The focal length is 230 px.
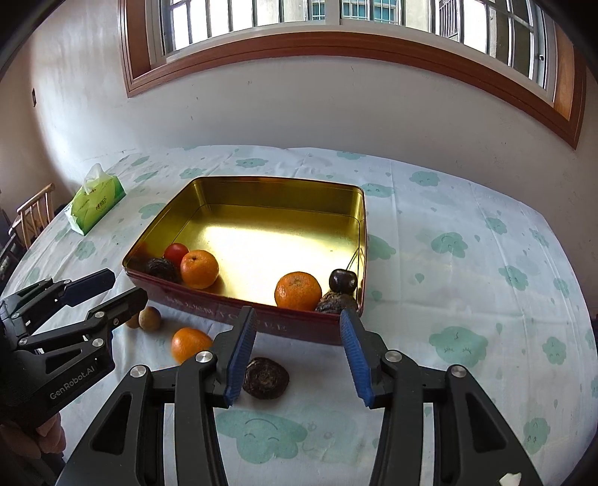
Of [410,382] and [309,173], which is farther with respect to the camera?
[309,173]

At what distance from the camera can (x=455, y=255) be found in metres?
0.25

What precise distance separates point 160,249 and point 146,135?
77.9cm

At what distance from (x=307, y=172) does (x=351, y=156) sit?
0.359 ft

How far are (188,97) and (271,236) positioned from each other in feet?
2.08

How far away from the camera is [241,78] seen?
48.0cm

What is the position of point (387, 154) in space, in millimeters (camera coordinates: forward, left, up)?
(527, -230, 257)

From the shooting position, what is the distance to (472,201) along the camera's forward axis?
33.8cm

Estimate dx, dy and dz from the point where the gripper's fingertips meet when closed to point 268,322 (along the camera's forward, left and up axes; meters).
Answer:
(0.045, 0.025, -0.017)

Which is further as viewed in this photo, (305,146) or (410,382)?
(305,146)

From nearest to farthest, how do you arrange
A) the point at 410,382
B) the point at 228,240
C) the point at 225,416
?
the point at 410,382, the point at 225,416, the point at 228,240

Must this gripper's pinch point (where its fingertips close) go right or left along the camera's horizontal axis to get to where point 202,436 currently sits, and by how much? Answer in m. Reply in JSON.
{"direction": "left", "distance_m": 0.026}

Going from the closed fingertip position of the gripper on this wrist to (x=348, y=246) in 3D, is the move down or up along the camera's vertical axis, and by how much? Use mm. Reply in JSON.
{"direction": "up", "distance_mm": 45}

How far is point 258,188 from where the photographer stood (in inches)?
11.78

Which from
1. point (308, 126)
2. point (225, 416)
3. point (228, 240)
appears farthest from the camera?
point (308, 126)

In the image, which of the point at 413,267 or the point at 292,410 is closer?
the point at 292,410

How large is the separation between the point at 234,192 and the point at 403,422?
319mm

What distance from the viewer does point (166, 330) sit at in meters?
0.19

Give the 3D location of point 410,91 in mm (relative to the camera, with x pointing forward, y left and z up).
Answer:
(392, -260, 379)

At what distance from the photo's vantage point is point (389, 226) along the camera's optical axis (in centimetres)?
28.9

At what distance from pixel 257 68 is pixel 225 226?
476 mm

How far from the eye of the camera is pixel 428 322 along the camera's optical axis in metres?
0.19

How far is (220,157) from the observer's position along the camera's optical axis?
0.46m

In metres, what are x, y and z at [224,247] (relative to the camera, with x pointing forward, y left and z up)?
(0.269, 0.090, 0.008)

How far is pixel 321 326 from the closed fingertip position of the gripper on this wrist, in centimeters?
4.0

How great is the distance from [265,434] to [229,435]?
1.14 inches

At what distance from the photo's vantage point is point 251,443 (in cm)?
12.7
